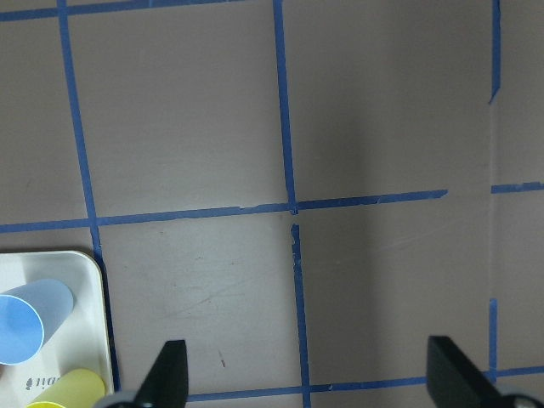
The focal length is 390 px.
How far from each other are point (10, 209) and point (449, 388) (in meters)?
0.511

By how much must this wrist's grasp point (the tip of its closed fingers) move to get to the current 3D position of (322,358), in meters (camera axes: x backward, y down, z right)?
(-0.343, 0.138, 0.049)

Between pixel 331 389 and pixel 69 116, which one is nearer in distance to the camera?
pixel 69 116

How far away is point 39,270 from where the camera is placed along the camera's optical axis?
481 millimetres

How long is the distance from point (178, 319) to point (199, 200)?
0.154 meters

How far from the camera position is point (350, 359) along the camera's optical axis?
504 mm

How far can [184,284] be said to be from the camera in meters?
0.487

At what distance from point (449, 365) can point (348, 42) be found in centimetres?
39.6

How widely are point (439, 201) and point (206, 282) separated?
11.84 inches

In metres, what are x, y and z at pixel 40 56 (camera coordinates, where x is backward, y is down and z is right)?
(-0.444, -0.169, -0.265)

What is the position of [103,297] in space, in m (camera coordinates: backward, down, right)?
(-0.481, 0.112, -0.209)

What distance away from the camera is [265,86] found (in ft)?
1.480

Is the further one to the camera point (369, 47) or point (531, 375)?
point (531, 375)

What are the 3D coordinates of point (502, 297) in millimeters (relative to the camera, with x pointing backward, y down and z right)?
(-493, 116, 286)

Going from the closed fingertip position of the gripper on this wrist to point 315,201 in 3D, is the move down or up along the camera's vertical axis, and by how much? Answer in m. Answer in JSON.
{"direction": "up", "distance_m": 0.062}

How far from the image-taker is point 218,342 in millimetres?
499

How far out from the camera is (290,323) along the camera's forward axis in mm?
496

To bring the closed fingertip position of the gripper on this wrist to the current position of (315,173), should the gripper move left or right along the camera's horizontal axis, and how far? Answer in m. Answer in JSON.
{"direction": "right", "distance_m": 0.037}

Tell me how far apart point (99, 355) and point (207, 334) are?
0.456 feet

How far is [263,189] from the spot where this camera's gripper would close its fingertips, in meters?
0.320

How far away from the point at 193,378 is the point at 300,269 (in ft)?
0.656

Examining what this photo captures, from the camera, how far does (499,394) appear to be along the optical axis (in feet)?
0.363

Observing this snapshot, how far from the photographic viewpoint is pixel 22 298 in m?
0.403

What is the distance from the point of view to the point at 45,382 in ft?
1.651

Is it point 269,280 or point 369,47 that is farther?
point 269,280
